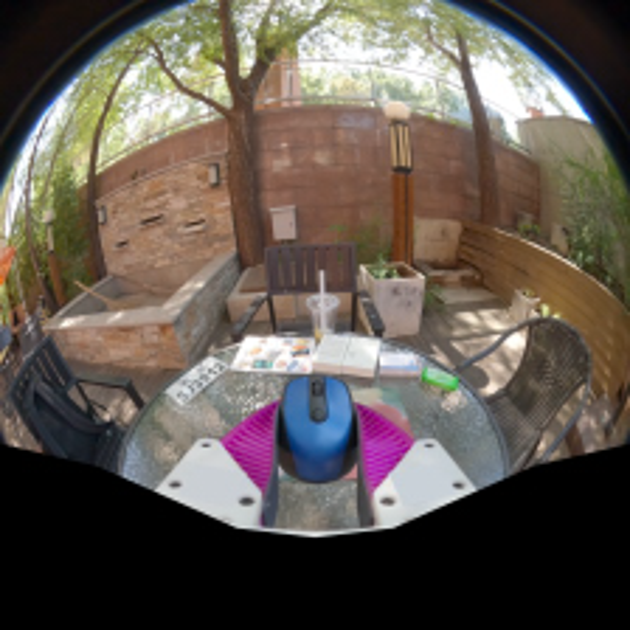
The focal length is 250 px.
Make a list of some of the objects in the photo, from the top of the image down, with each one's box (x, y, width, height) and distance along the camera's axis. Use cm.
wooden lamp post: [382, 101, 31, 163]; 157.1 cm
black wooden chair: [231, 242, 154, 101]; 128.1 cm
stone planter: [360, 262, 65, 76]; 179.3 cm
stone planter: [509, 290, 31, 33]; 183.3 cm
clear plastic cup: [307, 292, 33, 51]; 63.9 cm
open book: [312, 335, 68, 42]; 57.6 cm
white number plate: [166, 357, 62, 48]; 58.6 cm
green plastic object: [422, 368, 36, 23]; 49.2 cm

